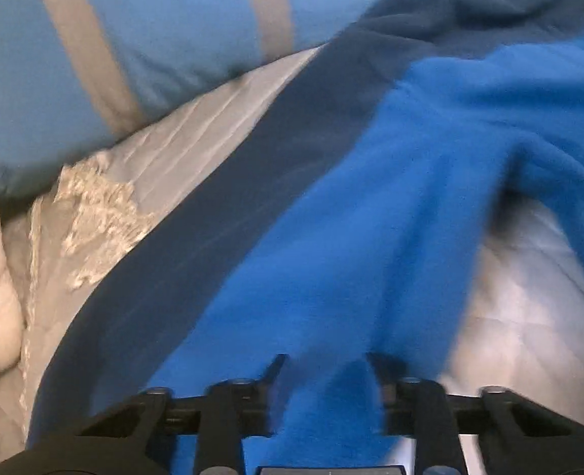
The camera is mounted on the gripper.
**Given 14 centimeters, is the spot at pixel (x=67, y=253) nearer the camera than that?**
no

**Does the fleece jacket at (x=561, y=107) fall at a range of less than 40 centimeters from the camera?**
yes

**Give me the range from the camera to the spot at pixel (x=122, y=164).**
36.1 centimeters

**Estimate the distance that separates the spot at pixel (x=428, y=152) and the blue fleece sleeve at (x=333, y=265).**
8.7 centimeters

**Does the camera see the blue fleece sleeve at (x=333, y=265) from a shorter distance than the spot at pixel (x=307, y=216)?**
yes

**The quilted bed at (x=536, y=305) or the spot at pixel (x=351, y=204): which one is farther away from the camera?**
the spot at pixel (x=351, y=204)

**Along the viewing direction, how far away is the spot at pixel (x=428, y=152)?**
19.9 centimeters

**Which one's nearer, the spot at pixel (x=443, y=450) or the spot at pixel (x=81, y=228)?**
the spot at pixel (x=443, y=450)

